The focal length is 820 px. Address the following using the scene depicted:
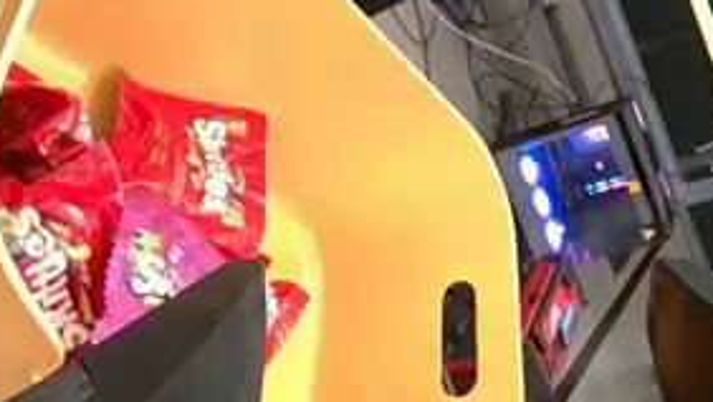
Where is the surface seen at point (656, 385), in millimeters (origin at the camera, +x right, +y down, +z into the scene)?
(1353, 829, 3714)

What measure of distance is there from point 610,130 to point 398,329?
2.392 m

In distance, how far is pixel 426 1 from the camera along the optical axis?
2.835 metres

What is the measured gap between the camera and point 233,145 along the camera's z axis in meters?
0.377

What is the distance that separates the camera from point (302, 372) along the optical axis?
0.436m

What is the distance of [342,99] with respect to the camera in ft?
1.301

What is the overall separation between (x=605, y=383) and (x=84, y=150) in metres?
3.205

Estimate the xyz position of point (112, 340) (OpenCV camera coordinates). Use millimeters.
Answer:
(-24, 13, 82)

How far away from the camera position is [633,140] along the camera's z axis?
8.629ft

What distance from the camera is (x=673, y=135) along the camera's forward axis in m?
2.947

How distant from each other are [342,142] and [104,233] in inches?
6.26

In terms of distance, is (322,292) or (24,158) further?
(322,292)

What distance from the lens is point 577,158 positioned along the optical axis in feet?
8.979

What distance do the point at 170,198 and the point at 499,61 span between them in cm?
293.7

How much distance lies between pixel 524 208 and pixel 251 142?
8.301ft

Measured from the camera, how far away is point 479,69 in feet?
9.983

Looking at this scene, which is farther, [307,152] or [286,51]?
[307,152]

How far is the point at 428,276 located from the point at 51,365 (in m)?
0.251

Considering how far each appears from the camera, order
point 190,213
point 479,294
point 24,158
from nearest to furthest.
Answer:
point 24,158
point 190,213
point 479,294

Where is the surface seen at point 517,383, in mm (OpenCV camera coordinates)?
(75, 84, 386)

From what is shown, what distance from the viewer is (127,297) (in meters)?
0.287

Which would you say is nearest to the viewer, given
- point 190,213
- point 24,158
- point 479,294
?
point 24,158
